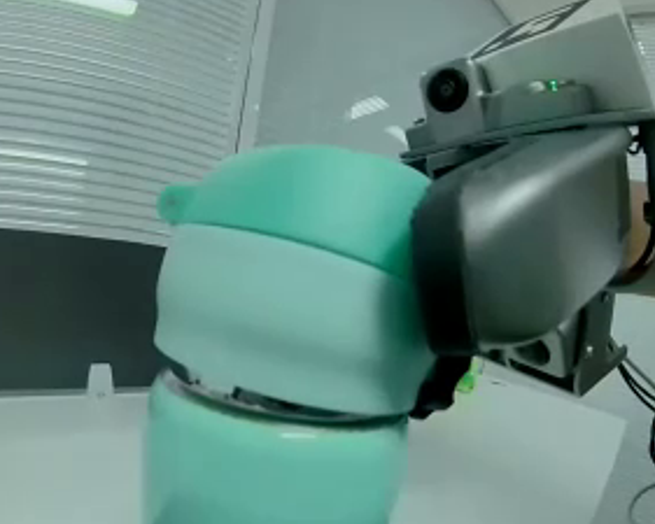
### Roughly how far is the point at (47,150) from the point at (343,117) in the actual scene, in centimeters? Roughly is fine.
64 cm

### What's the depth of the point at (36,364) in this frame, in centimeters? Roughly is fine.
40 cm

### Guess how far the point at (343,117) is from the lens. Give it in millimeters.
880 mm

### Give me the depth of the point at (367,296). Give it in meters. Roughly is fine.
0.06 m

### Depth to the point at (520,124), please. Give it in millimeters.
122 mm

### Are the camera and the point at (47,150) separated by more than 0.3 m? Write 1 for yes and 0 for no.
1

